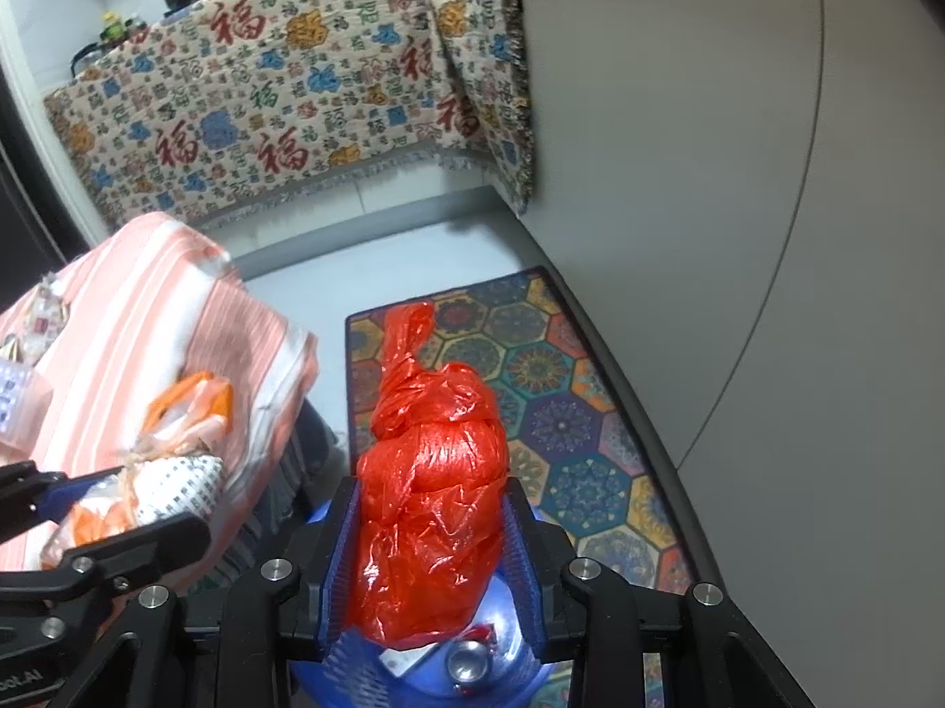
How far do you reckon the red plastic bag near (435, 470) is from the striped pink-and-white cloth near (163, 307), in inches? 10.3 inches
What does the red plastic bag measure across, in inches? 1.6 inches
Depth of the striped pink-and-white cloth from the viewer, in inches? 10.2 inches
